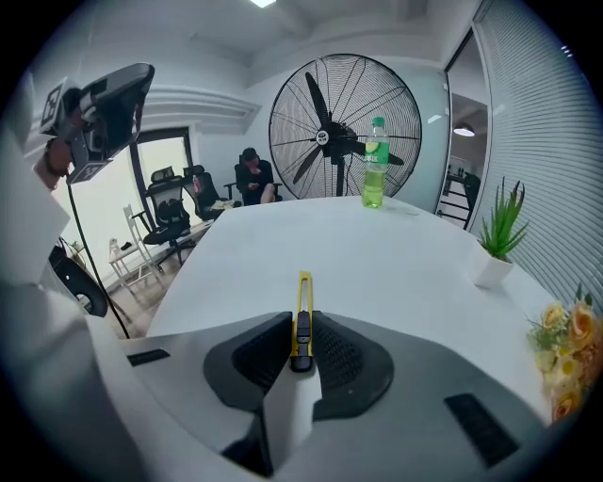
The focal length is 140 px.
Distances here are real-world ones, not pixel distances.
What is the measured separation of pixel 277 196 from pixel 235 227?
2.018 meters

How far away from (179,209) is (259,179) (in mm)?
1090

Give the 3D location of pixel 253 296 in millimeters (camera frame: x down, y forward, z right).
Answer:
(58, 142, -53)

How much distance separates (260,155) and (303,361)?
2873mm

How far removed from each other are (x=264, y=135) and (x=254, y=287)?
2.793 m

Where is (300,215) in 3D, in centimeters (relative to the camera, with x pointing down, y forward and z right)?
(-6.7, 34.8, -0.9)

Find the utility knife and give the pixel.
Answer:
(304, 301)

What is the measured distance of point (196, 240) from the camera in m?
1.888

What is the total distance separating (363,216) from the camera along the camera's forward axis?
1.075ft

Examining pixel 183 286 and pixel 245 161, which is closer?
pixel 183 286

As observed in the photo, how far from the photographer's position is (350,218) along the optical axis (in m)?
0.314

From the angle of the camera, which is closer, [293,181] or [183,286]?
[183,286]

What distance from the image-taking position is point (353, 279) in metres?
0.157

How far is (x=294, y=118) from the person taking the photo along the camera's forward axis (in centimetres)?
60.6

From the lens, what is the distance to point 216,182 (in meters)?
2.049

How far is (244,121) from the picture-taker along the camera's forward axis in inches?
83.25

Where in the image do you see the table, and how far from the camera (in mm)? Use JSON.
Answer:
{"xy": [378, 245], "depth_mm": 215}

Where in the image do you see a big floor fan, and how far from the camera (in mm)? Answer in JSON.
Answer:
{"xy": [345, 127], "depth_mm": 521}

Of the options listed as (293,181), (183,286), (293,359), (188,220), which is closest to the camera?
(293,359)

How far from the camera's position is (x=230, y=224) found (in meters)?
0.323
